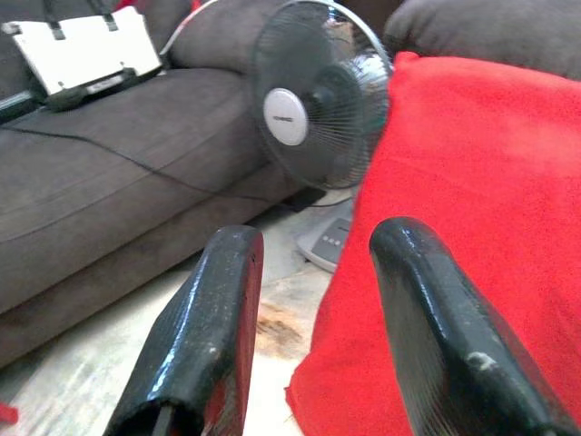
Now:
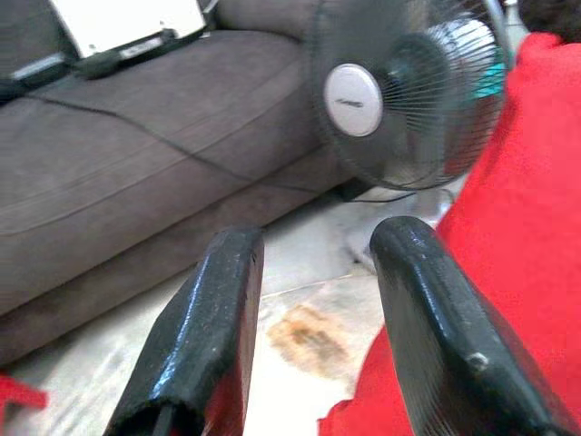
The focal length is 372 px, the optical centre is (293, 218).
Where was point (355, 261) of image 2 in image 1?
[306, 260]
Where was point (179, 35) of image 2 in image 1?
[139, 73]
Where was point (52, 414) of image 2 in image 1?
[23, 428]
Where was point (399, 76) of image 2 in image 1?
[320, 98]
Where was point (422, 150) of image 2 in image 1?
[344, 153]
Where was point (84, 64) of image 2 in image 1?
[54, 99]
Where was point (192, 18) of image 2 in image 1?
[150, 59]
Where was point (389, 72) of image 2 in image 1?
[312, 94]
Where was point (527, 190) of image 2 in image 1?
[396, 160]
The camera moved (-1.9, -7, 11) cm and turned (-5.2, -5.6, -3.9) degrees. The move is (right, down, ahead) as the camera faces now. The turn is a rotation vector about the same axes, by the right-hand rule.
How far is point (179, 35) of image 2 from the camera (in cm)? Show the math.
Same point in image 1: (139, 73)
Lens distortion: small
With the camera's turn undone = (139, 73) rotated by (5.2, 5.6, 3.9) degrees = (186, 29)
Parallax in x = 186 − 179 = 7 px, too small to triangulate
Depth by eye ≈ 81.2 cm
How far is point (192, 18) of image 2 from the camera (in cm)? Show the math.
Same point in image 1: (150, 59)
Lens distortion: small
With the camera's turn undone = (150, 59) rotated by (5.2, 5.6, 3.9) degrees = (197, 15)
Parallax in x = 197 − 192 = 5 px, too small to triangulate
Depth by eye ≈ 86.6 cm
